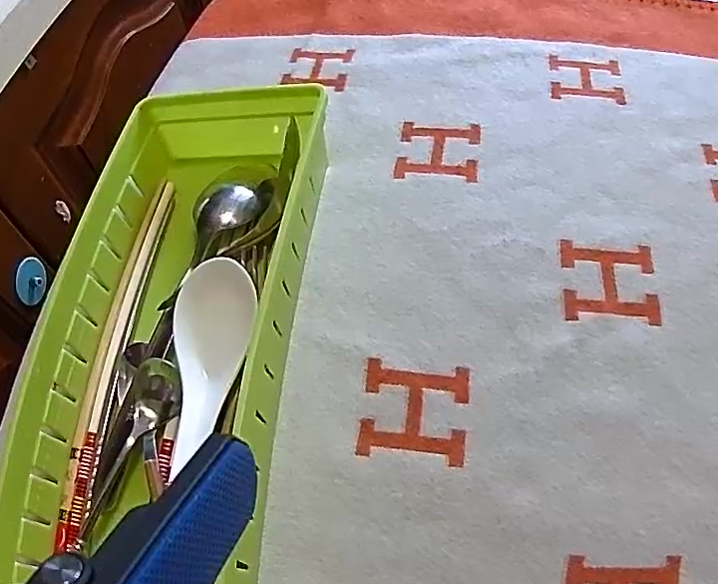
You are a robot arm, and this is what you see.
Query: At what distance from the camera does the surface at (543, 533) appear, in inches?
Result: 8.7
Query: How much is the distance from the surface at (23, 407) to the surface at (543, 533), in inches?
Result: 9.0
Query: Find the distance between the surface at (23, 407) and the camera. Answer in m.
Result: 0.245
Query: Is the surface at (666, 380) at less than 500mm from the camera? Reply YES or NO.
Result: YES
